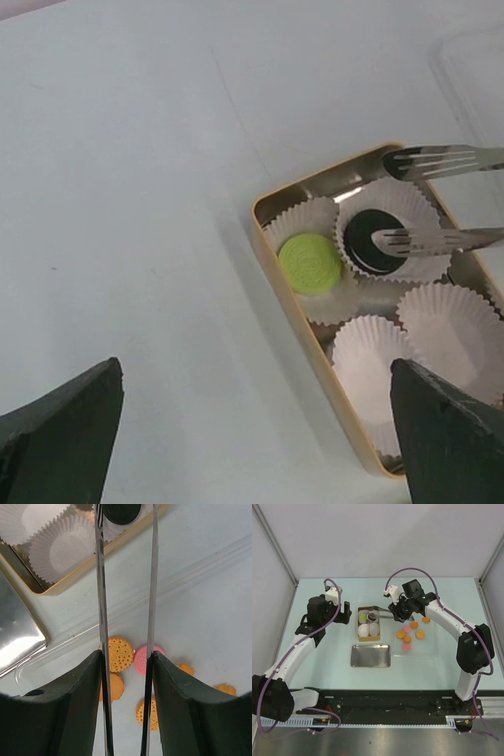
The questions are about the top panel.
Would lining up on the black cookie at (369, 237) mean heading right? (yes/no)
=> Yes.
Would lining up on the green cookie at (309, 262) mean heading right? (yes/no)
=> Yes.
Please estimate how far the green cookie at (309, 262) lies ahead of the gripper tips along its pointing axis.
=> 17.3 centimeters.
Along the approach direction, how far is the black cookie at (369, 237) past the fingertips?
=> 18.2 centimeters.
